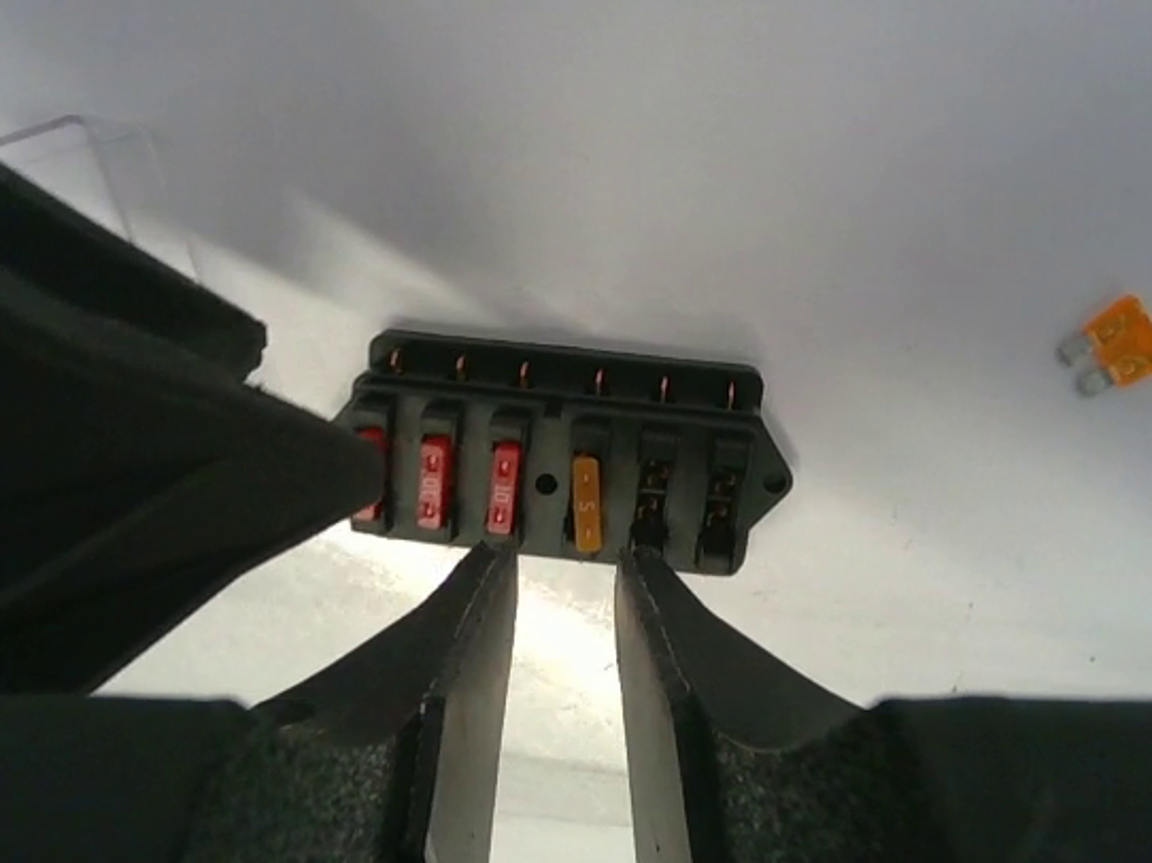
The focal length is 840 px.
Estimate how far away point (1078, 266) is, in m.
0.191
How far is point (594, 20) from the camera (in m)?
0.185
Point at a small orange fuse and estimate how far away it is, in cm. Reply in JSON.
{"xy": [1129, 349], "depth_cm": 19.3}
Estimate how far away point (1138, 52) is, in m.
0.177
